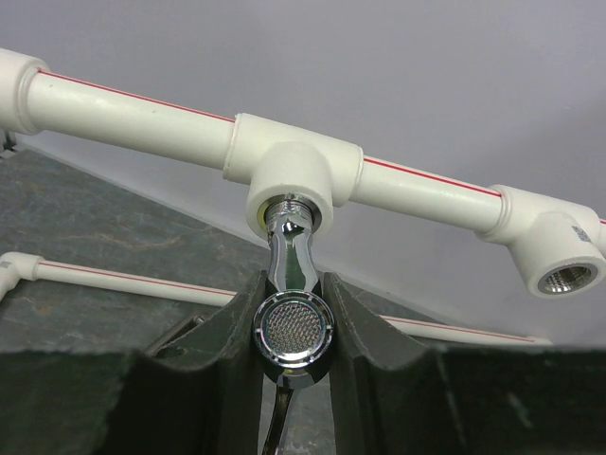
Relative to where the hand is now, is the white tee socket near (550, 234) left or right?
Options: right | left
right
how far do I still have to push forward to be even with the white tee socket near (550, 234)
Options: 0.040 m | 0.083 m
0.040 m
